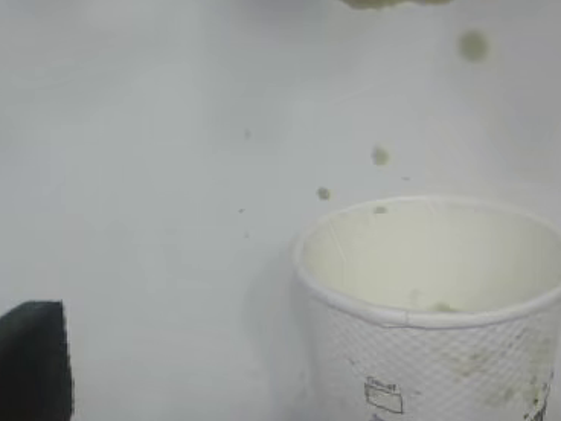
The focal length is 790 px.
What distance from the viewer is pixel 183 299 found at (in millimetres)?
334

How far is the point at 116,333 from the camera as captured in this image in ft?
1.16

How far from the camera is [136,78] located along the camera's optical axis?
1.032ft

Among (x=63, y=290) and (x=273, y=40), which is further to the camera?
(x=63, y=290)

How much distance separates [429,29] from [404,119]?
3.3 cm

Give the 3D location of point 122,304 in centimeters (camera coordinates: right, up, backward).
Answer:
(-6.7, -4.0, -34.7)

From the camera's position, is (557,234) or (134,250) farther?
(134,250)

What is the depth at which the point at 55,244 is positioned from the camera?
352 mm

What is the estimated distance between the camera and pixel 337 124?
0.940 ft

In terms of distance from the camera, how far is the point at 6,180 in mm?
352

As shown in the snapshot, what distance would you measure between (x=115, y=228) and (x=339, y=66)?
122 mm

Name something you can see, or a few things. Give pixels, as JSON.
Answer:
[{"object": "cup", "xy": [448, 371]}]

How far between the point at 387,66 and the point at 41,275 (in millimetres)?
184

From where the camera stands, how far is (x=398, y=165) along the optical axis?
0.28 m

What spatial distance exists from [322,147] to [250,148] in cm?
2.9

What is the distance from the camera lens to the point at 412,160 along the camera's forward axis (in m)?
0.28

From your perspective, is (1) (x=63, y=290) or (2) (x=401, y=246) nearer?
(2) (x=401, y=246)

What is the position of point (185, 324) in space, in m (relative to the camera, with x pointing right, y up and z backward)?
(-0.040, -0.047, -0.337)
